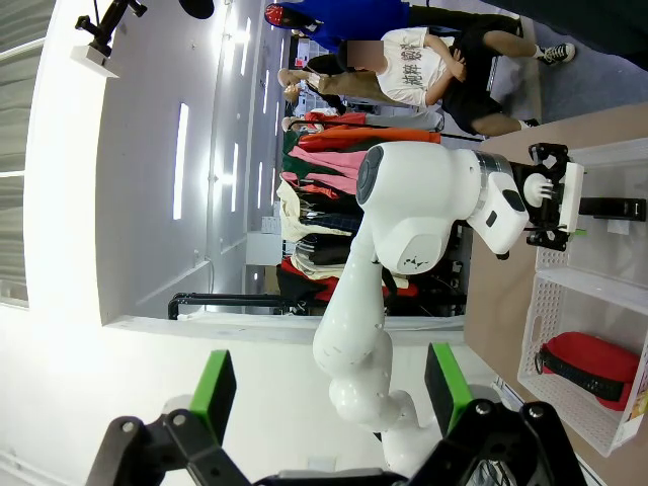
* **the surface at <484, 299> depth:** 36.6in
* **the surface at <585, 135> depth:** 20.3in
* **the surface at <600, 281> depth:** 18.0in
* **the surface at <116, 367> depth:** 69.3in
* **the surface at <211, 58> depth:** 135.1in
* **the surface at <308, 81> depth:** 110.8in
